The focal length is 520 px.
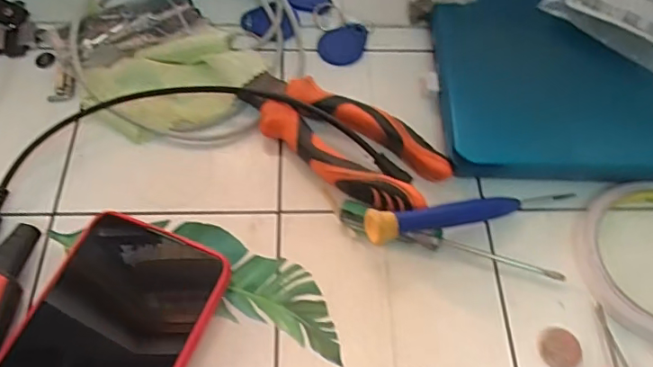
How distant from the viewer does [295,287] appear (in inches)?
10.32

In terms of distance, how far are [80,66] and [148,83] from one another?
41mm

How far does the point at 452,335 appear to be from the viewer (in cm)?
25.4

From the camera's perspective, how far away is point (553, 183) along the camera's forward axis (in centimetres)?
29.9

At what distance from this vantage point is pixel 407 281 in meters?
0.265

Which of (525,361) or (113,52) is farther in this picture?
(113,52)

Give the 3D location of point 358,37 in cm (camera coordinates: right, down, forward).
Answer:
(2.1, -9.6, 34.4)

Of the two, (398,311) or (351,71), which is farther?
(351,71)

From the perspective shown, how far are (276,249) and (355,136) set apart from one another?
77mm

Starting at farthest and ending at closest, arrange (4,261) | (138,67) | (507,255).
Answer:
(138,67) → (507,255) → (4,261)

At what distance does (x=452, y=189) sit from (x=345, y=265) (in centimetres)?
7.5

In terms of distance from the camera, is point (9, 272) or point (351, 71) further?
point (351, 71)

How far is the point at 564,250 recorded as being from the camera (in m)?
0.275

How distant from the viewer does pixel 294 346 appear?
0.247 m

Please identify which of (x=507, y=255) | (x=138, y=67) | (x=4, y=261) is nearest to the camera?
(x=4, y=261)

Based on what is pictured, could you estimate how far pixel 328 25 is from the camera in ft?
1.143

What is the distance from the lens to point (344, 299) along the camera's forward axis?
10.20 inches

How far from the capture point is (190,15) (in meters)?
0.334

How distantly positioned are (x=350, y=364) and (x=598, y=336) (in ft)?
0.396

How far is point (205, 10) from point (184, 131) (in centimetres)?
9.5

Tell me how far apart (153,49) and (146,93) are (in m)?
0.032

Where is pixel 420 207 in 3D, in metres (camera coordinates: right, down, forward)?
(0.048, 0.012, 0.268)

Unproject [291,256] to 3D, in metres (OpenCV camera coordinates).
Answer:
(-0.018, 0.038, 0.270)
